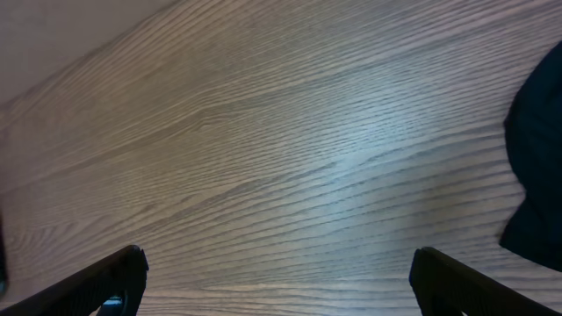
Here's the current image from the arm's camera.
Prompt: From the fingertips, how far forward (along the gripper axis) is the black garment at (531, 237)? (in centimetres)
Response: 11.2

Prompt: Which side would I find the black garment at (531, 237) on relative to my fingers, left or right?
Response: right

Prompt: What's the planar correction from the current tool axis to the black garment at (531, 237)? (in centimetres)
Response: right 20.6; down 8.4

